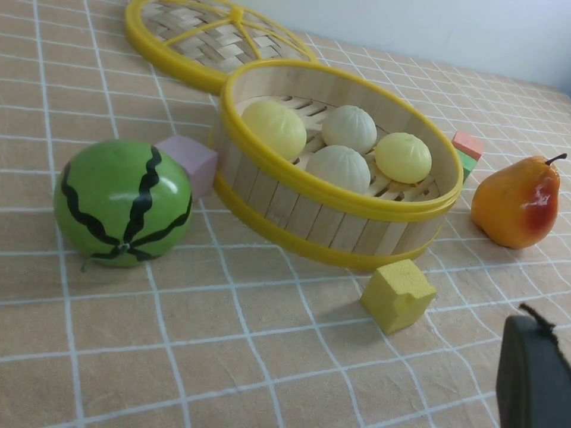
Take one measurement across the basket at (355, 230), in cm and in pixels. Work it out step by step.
Real size ≈ 19.3 cm
Edges: (219, 117), (443, 217)
Size in the image = √((443 - 219)² + (217 - 117)²) = 245 px
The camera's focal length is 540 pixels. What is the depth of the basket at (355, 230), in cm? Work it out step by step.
Depth = focal length · real size / size in the image = 540 · 19.3 / 245 = 42.5 cm
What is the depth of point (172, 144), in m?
0.399
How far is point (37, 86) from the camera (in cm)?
43.8
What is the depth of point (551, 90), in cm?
112.8
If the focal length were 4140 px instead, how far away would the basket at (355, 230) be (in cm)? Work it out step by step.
Depth = focal length · real size / size in the image = 4140 · 19.3 / 245 = 326.1 cm
